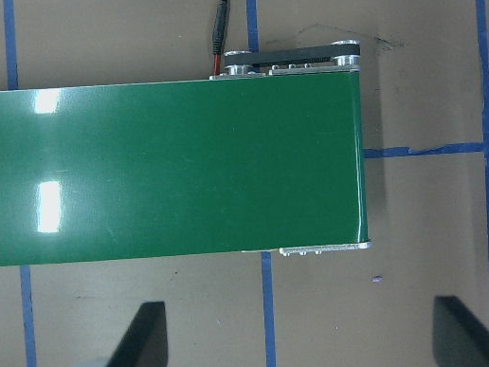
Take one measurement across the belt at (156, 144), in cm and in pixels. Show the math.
Physical size ≈ 14.9 cm
Endpoints: (153, 84), (163, 255)
Size in pixels = √((163 - 153)² + (255 - 84)²) = 171 px
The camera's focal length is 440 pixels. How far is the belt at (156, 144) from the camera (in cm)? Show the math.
Distance from the camera = focal length × physical size / size in pixels = 440 × 14.9 / 171 = 38.3 cm
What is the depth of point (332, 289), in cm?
45.8
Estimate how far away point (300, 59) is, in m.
0.39
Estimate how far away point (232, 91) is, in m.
0.38
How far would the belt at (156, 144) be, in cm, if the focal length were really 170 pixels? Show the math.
Distance from the camera = focal length × physical size / size in pixels = 170 × 14.9 / 171 = 14.8 cm
